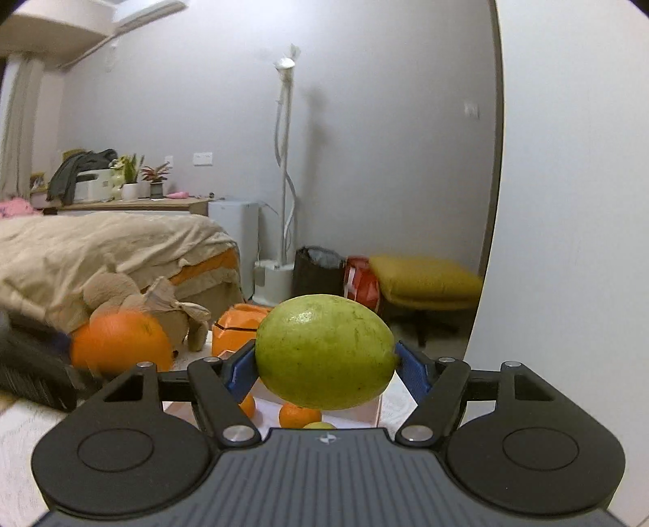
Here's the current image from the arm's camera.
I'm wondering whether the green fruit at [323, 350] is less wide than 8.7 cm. yes
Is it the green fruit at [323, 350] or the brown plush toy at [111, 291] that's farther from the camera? the brown plush toy
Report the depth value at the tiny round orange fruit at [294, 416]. about 29.4 cm
